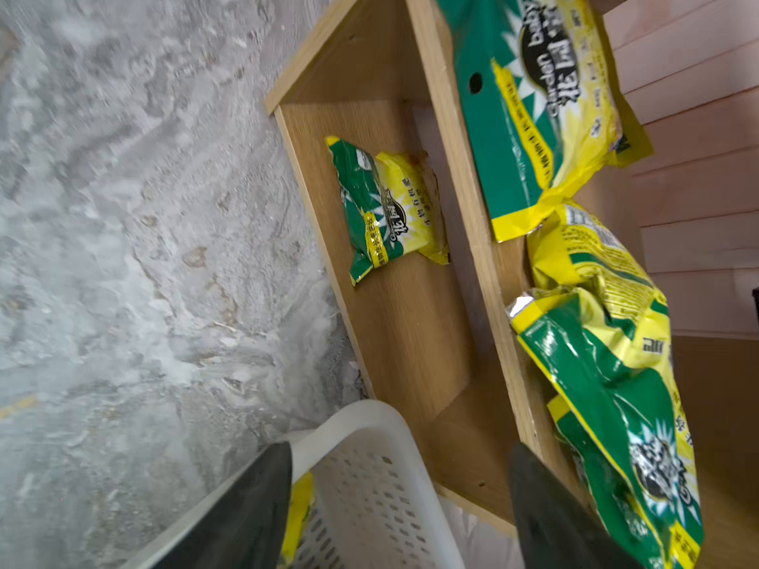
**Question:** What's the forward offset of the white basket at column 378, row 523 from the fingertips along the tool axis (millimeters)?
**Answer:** Projected onto the approach axis, the distance from the fingertips to the white basket at column 378, row 523 comes to 81 millimeters.

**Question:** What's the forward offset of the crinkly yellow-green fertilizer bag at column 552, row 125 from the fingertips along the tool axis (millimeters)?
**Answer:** Projected onto the approach axis, the distance from the fingertips to the crinkly yellow-green fertilizer bag at column 552, row 125 comes to 92 millimeters.

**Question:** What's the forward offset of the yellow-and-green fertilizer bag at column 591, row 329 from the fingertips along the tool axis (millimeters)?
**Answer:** Projected onto the approach axis, the distance from the fingertips to the yellow-and-green fertilizer bag at column 591, row 329 comes to 51 millimeters.

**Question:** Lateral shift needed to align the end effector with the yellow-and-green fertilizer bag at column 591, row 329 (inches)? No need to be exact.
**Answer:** Centering the tool tip on the yellow-and-green fertilizer bag at column 591, row 329 calls for a sideways translation of 3 inches to the right.

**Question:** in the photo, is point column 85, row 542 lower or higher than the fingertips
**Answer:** Point column 85, row 542 is lower in the photo.

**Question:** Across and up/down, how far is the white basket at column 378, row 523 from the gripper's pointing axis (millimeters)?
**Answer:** In the end effector's frame, pointing the fingers straight at the white basket at column 378, row 523 calls for a shift of 19 millimeters to the left and 183 millimeters down.

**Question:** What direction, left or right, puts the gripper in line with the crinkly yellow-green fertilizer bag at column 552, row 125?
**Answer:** With respect to the fingers, the crinkly yellow-green fertilizer bag at column 552, row 125 is located on the right.

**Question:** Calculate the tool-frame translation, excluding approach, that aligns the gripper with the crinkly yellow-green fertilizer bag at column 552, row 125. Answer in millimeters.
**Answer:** In the gripper frame, pointing the fingers straight at the crinkly yellow-green fertilizer bag at column 552, row 125 calls for a shift of 65 millimeters to the right and 79 millimeters up.

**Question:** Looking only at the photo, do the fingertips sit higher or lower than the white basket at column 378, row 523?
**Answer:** In the photo, the fingertips appear higher than the white basket at column 378, row 523.

